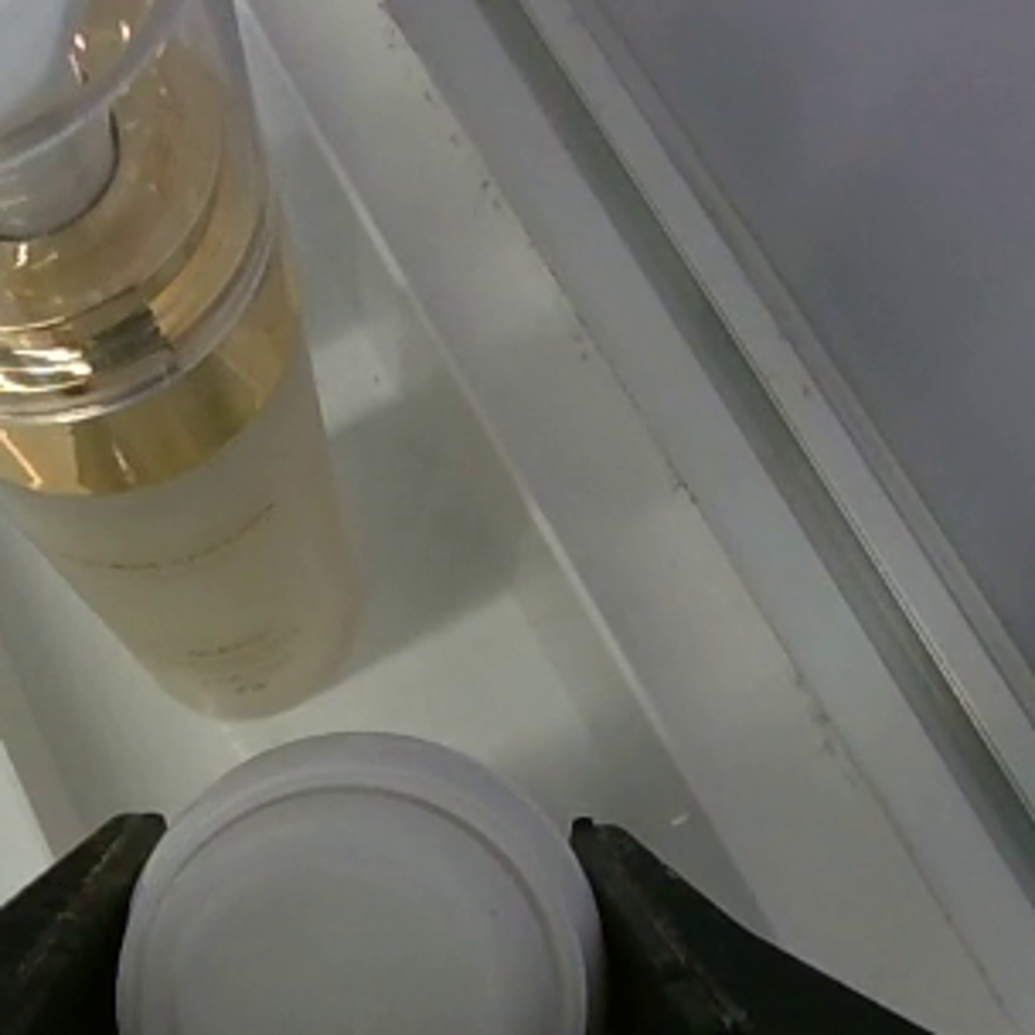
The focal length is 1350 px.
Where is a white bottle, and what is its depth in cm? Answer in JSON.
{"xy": [362, 975], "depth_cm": 10.8}
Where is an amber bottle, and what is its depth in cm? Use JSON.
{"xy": [120, 464], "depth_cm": 13.3}
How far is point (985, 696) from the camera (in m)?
0.268
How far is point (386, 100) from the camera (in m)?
0.279
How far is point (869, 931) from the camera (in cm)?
23.3
